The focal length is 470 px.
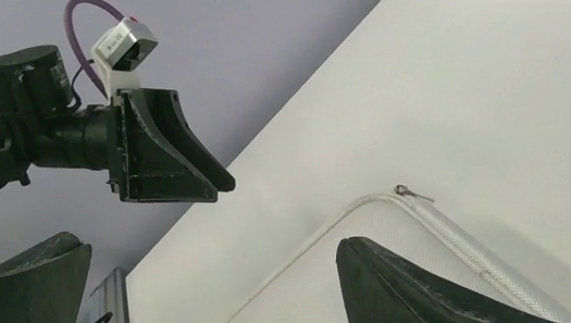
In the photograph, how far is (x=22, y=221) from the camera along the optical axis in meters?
0.815

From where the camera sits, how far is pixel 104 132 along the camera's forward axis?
1.346ft

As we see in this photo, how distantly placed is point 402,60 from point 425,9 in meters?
0.107

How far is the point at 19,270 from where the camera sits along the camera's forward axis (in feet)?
0.315

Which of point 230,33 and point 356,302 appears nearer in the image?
point 356,302

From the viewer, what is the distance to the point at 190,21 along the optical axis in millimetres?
813

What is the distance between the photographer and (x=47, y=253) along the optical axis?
11.2 cm

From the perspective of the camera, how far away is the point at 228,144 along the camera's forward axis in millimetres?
909

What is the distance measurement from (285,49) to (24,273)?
0.830 m

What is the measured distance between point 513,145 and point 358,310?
39.2 cm

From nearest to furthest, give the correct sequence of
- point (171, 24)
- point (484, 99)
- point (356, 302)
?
1. point (356, 302)
2. point (484, 99)
3. point (171, 24)

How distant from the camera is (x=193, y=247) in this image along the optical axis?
756 mm

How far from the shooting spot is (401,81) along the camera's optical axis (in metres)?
0.663

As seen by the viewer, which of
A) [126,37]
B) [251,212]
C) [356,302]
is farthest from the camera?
[251,212]

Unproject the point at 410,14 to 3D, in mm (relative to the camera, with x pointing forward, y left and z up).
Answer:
(765, -188, 225)

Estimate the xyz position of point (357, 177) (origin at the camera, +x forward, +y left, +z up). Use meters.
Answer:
(0.590, -0.085, -0.021)

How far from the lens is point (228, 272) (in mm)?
642

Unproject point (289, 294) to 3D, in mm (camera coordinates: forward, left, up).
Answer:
(439, -3, -125)

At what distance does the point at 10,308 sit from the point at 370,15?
2.785 ft

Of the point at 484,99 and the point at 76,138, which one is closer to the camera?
the point at 76,138

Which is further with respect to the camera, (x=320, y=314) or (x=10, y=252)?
(x=10, y=252)

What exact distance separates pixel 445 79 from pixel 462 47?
0.054 meters

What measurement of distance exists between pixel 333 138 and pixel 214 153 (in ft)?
0.990
